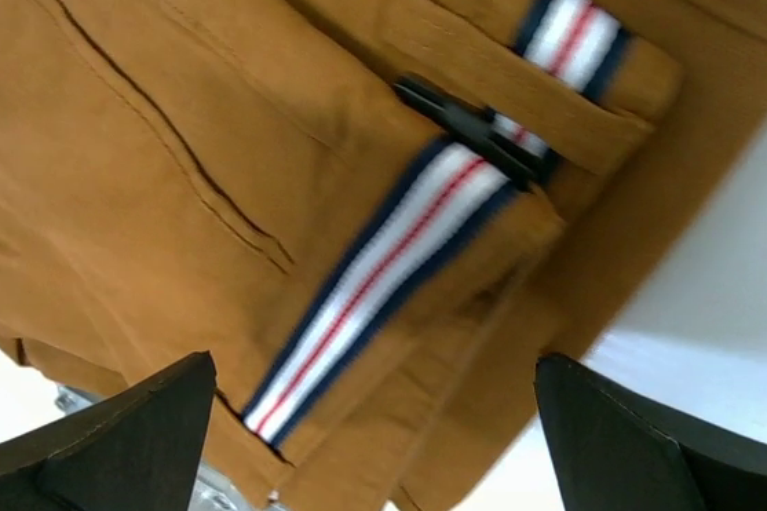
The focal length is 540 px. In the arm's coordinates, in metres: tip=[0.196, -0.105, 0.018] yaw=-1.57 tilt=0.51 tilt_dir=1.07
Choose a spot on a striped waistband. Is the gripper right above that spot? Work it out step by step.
Striped waistband: at (387, 247)
Spot straight below the gripper: (373, 367)
Error right in the image ≈ 0.006 m
Error up in the image ≈ 0.042 m
Image right, in the arm's axes = (cos(yaw), sin(yaw)) = (cos(-1.57), sin(-1.57)) = (0.001, -1.000)
Image up, in the arm's axes = (-sin(yaw), cos(yaw)) = (1.000, 0.001)
Move = error right × image right + error up × image up = 0.006 × (0.001, -1.000) + 0.042 × (1.000, 0.001) = (0.042, -0.006) m
New position = tip + move = (0.196, -0.105) + (0.042, -0.006) = (0.238, -0.111) m
Distance to move = √(0.042² + (-0.006)²) = 0.042 m
Lined up (within 0.02 m)? 0.042 ≥ 0.02, so no
